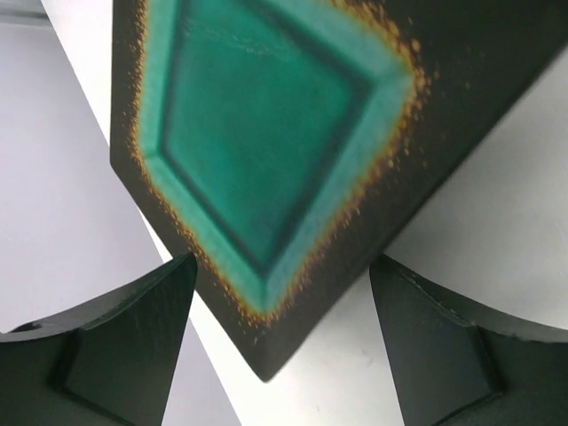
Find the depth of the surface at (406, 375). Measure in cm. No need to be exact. 11 cm
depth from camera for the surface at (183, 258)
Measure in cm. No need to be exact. 13 cm
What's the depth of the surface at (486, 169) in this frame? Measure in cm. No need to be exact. 11 cm
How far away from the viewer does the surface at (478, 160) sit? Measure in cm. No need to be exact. 11 cm
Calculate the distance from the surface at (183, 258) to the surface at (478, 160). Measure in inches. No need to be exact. 4 in
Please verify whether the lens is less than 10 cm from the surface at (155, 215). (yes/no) no
